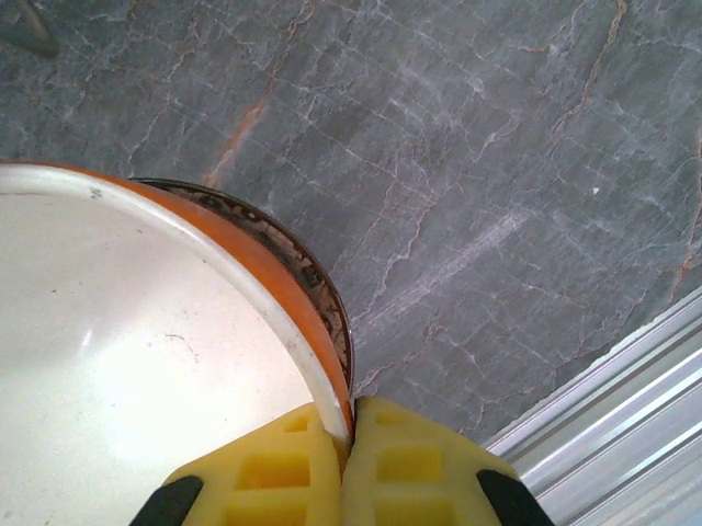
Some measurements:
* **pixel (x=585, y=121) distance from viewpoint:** 7 inches
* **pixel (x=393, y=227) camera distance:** 7 inches
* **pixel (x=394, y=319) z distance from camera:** 8 inches
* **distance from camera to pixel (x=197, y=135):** 7 inches
